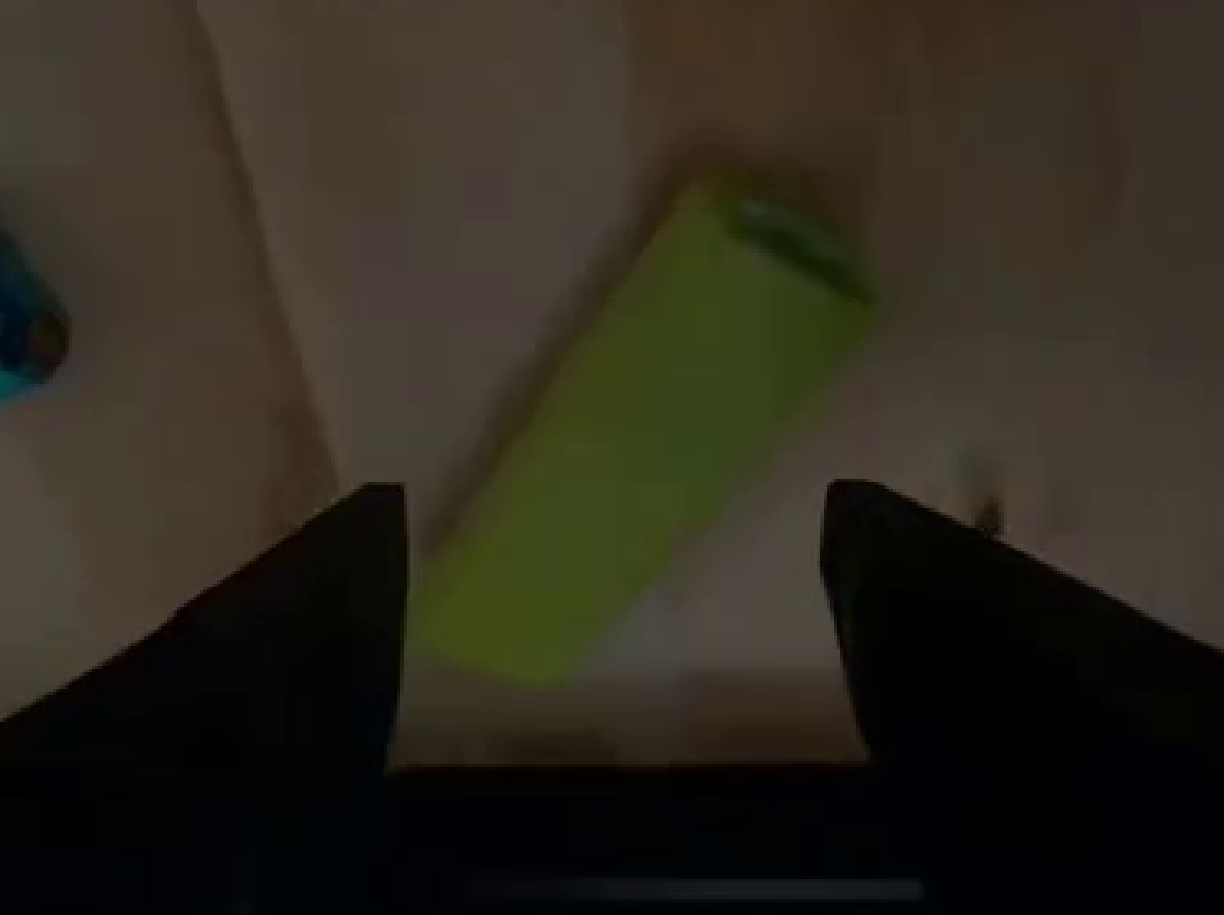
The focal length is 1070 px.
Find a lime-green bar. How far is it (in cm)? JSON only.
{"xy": [726, 326], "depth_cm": 12.0}
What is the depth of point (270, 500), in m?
0.154
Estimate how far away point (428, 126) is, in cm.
12.0
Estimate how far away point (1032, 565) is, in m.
0.084
